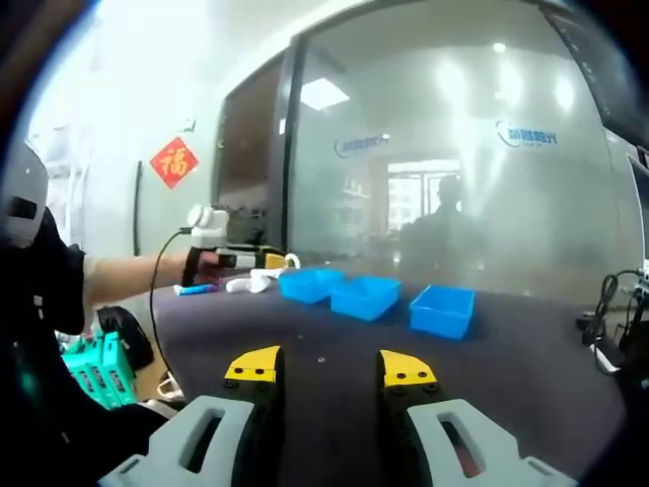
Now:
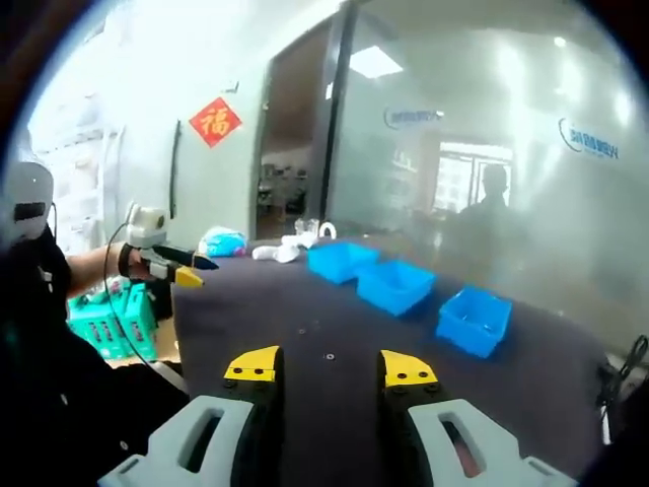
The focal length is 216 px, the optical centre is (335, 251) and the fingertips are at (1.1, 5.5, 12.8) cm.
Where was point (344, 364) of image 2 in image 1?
[337, 367]
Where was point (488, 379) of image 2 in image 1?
[466, 362]
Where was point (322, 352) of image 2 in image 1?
[315, 358]
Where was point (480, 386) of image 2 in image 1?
[460, 369]
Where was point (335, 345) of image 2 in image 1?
[324, 350]
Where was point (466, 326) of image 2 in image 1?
[437, 313]
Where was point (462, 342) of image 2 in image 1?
[436, 329]
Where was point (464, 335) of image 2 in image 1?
[437, 322]
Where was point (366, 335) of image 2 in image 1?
[350, 339]
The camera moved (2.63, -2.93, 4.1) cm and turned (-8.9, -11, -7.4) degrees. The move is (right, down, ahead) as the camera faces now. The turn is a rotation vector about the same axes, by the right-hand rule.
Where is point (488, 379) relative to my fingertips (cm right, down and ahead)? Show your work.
Same point in image 1: (466, 362)
Lens distortion: too large to triangulate
Estimated depth: about 20.8 cm
Right of the camera: about 21.8 cm
Down from the camera: about 18.4 cm
From the fingertips = (right, down, depth) - fingertips = (21.8, 18.4, 20.8) - (1.1, 5.5, 12.8) = (20.7, 12.9, 8.0) cm
Would the fingertips close on that exact spot? no
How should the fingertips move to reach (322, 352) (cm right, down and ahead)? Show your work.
Same point in image 1: (315, 358)
Lens distortion: small
Without the rotation = (315, 358) rotated by (8.9, 11, 7.4) degrees = (346, 318)
Parallax in y = 318 - 352 = -34 px
Pixels from centre = 318 - 251 = 67 px
Depth = (focal length * move down - pixels from centre * move ahead) / parallax = (216 * (-2.93) - 67 * 4.1) / (-34) = (-632.88 - 274.7) / (-34) = -907.58 / (-34) = 26.7 cm
Right of the camera: about -1.7 cm
Down from the camera: about 13.6 cm
From the fingertips = (right, down, depth) - fingertips = (-1.7, 13.6, 26.7) - (1.1, 5.5, 12.8) = (-2.8, 8.1, 13.9) cm
Would the fingertips close on that exact spot? no
